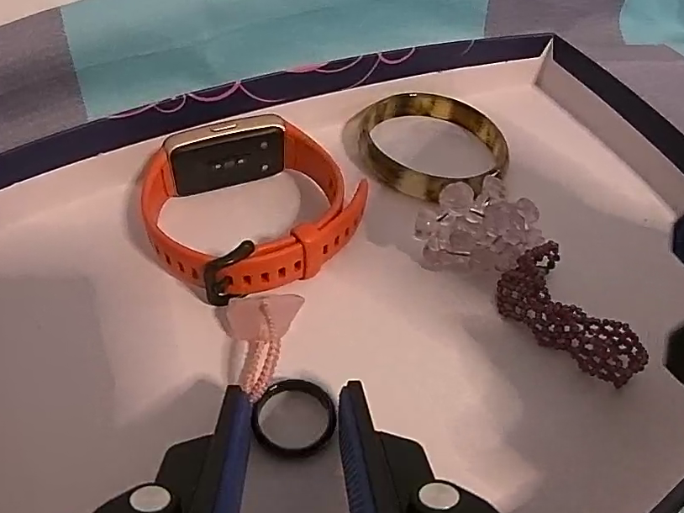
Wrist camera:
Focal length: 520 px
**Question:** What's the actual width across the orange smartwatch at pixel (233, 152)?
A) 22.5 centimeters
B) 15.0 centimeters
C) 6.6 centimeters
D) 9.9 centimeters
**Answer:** C

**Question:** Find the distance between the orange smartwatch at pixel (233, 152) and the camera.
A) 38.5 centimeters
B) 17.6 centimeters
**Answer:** B

